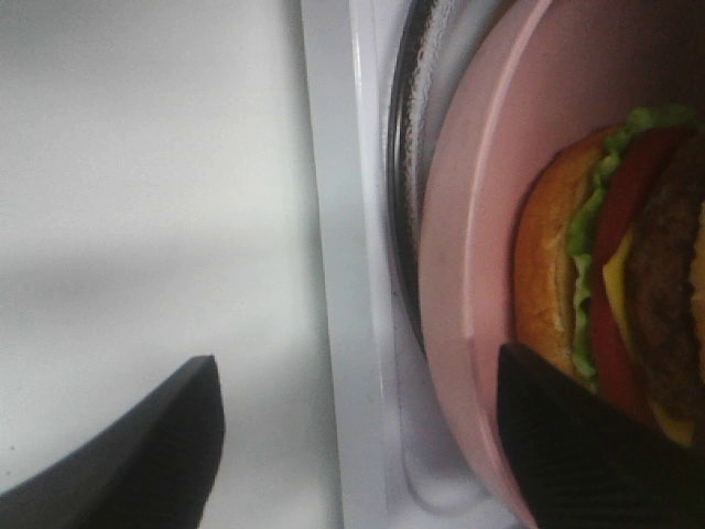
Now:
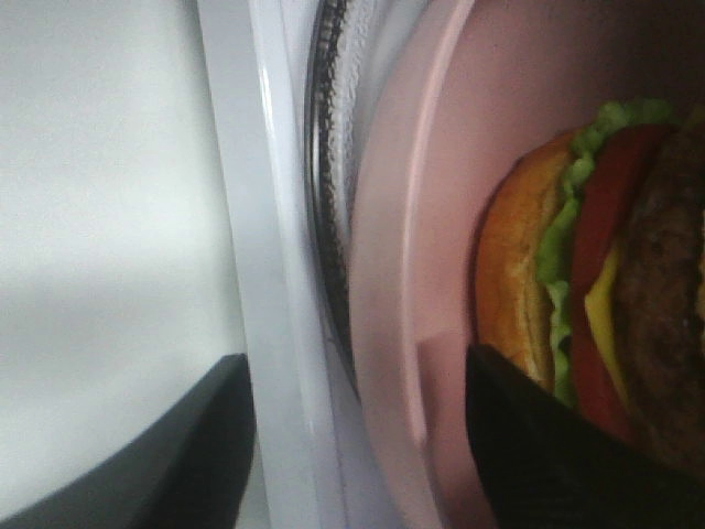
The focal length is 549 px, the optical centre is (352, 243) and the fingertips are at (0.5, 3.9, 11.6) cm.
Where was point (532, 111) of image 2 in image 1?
[571, 113]
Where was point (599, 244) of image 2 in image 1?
[619, 225]
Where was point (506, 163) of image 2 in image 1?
[547, 156]
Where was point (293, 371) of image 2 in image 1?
[368, 314]
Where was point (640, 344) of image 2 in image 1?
[644, 304]
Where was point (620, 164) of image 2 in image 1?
[641, 161]
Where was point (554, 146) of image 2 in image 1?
[589, 143]
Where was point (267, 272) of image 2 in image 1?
[349, 237]
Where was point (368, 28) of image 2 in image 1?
[442, 43]
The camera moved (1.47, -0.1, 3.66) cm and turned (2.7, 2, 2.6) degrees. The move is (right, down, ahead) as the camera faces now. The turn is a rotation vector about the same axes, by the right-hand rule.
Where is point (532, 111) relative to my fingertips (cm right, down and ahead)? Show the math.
Same point in image 1: (571, 113)
Lens distortion: small
Without the rotation = (571, 113) rotated by (-2.7, -2, -2.6) degrees = (542, 132)
Disparity in y = 132 - 111 = 21 px
Pixels from centre = 132 - 243 = -111 px
Depth = (focal length × move down - pixels from centre × move ahead) / disparity = (549 × (-0.1) - (-111) × 3.66) / 21 = (-54.9 - (-406.26)) / 21 = 351.36 / 21 = 16.7 cm
Right of the camera = (x - centre x) × depth / focal length = (532 - 352) × 16.7 / 549 = 5.5 cm
Down from the camera = (y - centre y) × depth / focal length = (111 - 243) × 16.7 / 549 = -4.0 cm
From the fingertips = (right, down, depth) - fingertips = (5.5, -4.0, 16.7) - (0.5, 3.9, 11.6) = (5.0, -7.9, 5.1) cm
Is that point where the fingertips would close? no
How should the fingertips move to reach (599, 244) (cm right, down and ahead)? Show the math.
Same point in image 1: (619, 225)
Lens distortion: small
Without the rotation = (619, 225) rotated by (-2.7, -2, -2.6) degrees = (595, 239)
Disparity in y = 239 - 244 = -5 px, too small to triangulate
Depth ≈ 13.1 cm
Right of the camera = (x - centre x) × depth / focal length = (599 - 352) × 13.1 / 549 = 5.9 cm
Down from the camera = (y - centre y) × depth / focal length = (244 - 243) × 13.1 / 549 = 0.0 cm
From the fingertips = (right, down, depth) - fingertips = (5.9, 0.0, 13.1) - (0.5, 3.9, 11.6) = (5.4, -3.9, 1.5) cm
Is that point where the fingertips would close? no
